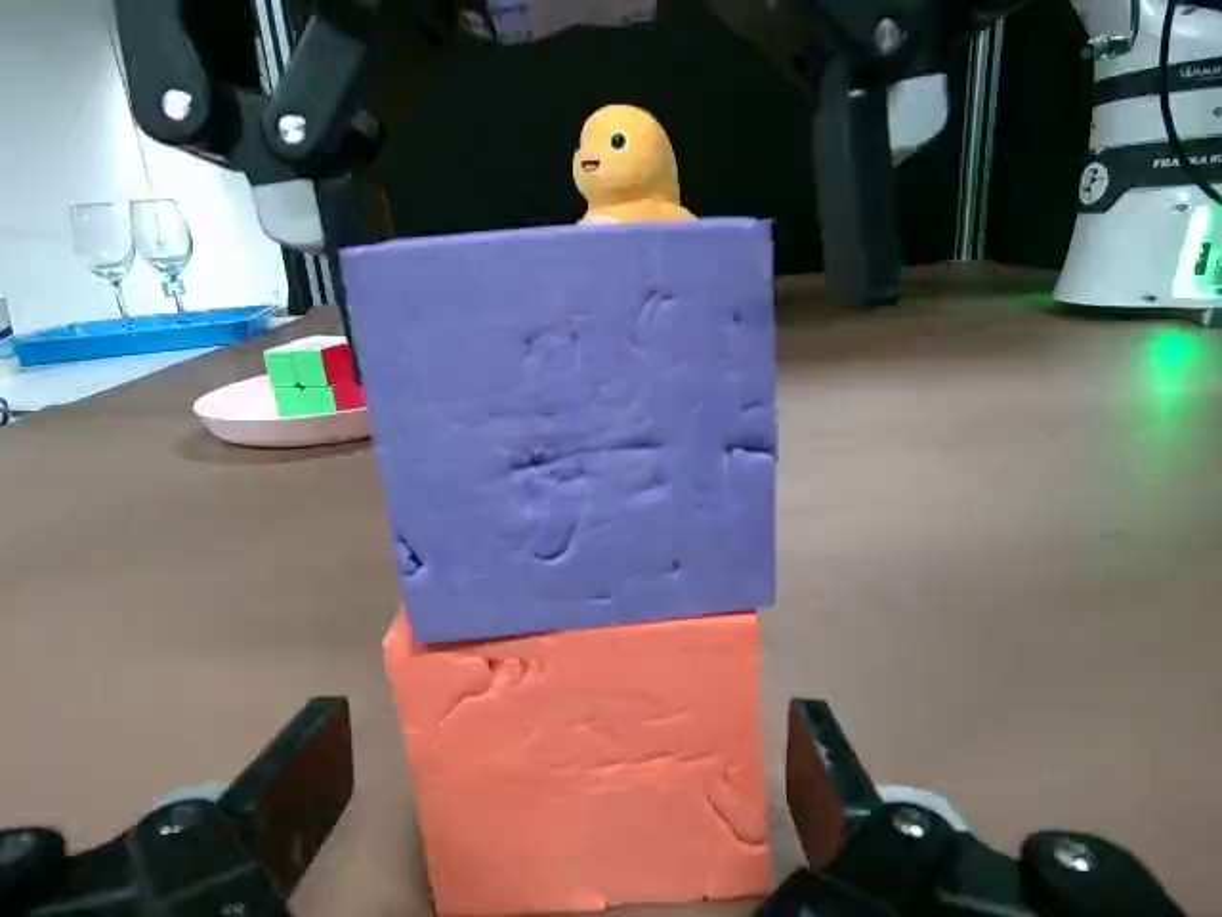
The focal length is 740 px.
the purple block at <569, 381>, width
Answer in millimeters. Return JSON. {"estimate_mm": 59}
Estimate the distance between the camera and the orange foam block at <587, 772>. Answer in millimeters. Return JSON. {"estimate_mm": 126}
